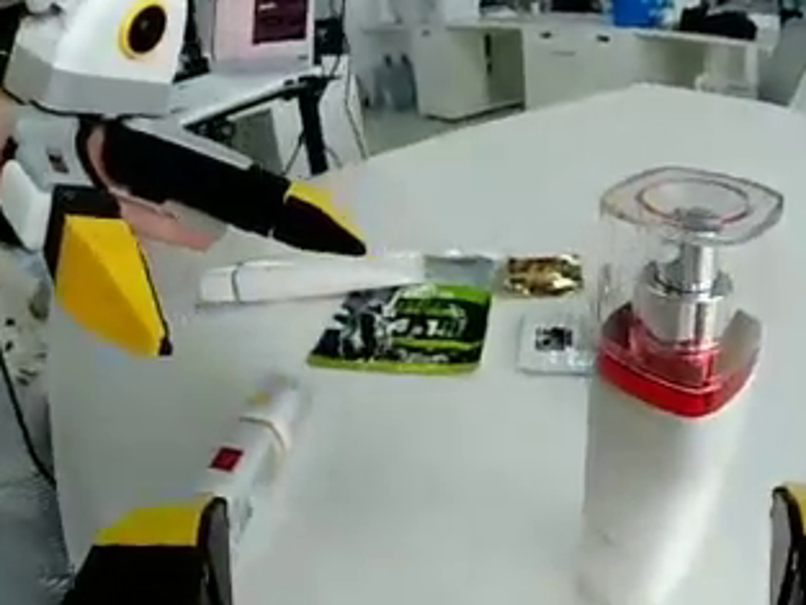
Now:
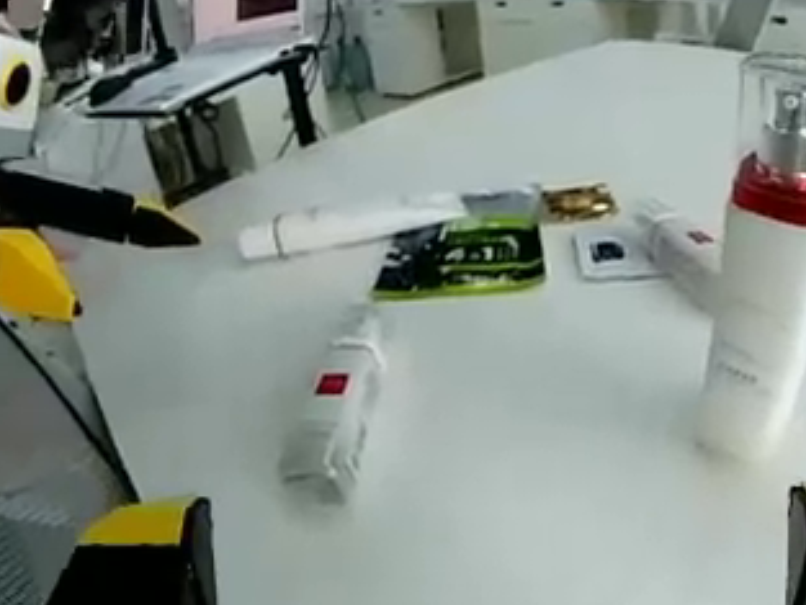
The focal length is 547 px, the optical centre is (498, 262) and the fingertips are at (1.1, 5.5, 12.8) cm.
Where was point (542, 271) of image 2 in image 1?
[478, 356]
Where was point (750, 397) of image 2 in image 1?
[618, 559]
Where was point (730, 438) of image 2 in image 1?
[608, 590]
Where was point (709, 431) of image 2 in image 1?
[591, 577]
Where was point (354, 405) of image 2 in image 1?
[242, 485]
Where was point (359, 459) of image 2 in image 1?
[238, 544]
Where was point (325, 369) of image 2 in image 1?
[225, 442]
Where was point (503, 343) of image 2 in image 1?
[418, 437]
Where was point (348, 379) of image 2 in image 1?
[241, 457]
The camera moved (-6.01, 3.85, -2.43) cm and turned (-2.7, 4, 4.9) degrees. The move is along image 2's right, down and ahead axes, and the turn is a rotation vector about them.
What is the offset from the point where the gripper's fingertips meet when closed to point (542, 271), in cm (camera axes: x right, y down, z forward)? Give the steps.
In image 1: (478, 356)
Lens distortion: small
With the camera's turn undone = (478, 356) rotated by (2.7, -4, -4.9) degrees = (447, 333)
Disparity in x = 447 − 542 = -95 px
Pixels from centre = 447 − 498 = -51 px
Depth = (focal length × move right − pixels from centre × move ahead) / disparity = (547 × (-6.01) − (-51) × (-2.43)) / (-95) = (-3287.47 − 123.93) / (-95) = -3411.4 / (-95) = 35.9 cm
Right of the camera = (x − centre x) × depth / focal length = (542 − 498) × 35.9 / 547 = 2.9 cm
Down from the camera = (y − centre y) × depth / focal length = (271 − 262) × 35.9 / 547 = 0.6 cm
Offset = (right, down, depth) − fingertips = (2.9, 0.6, 35.9) − (1.1, 5.5, 12.8) = (1.8, -4.9, 23.1) cm
Would the fingertips close on that exact spot? no
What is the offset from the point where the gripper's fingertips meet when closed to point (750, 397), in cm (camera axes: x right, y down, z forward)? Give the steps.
In image 1: (618, 559)
Lens distortion: significant, but it mostly cancels in the depth
With the camera's turn undone = (618, 559) rotated by (2.7, -4, -4.9) degrees = (599, 513)
Disparity in x = 599 − 750 = -151 px
Pixels from centre = 599 − 498 = 101 px
Depth = (focal length × move right − pixels from centre × move ahead) / disparity = (547 × (-6.01) − 101 × (-2.43)) / (-151) = (-3287.47 − (-245.43)) / (-151) = -3042.04 / (-151) = 20.1 cm
Right of the camera ≈ 10.3 cm
Down from the camera ≈ 5.5 cm
Offset = (right, down, depth) − fingertips = (10.3, 5.5, 20.1) − (1.1, 5.5, 12.8) = (9.2, 0.0, 7.3) cm
Would the fingertips close on that exact spot? no
